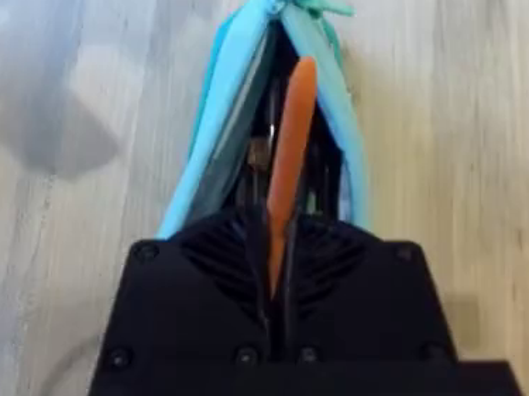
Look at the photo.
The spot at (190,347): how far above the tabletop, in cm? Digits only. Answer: 19.6
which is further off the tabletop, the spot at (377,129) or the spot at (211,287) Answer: spot at (211,287)
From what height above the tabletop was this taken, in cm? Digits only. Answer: 30.8
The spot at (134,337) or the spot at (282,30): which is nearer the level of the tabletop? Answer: spot at (282,30)
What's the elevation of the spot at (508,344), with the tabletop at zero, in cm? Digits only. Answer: 0.0
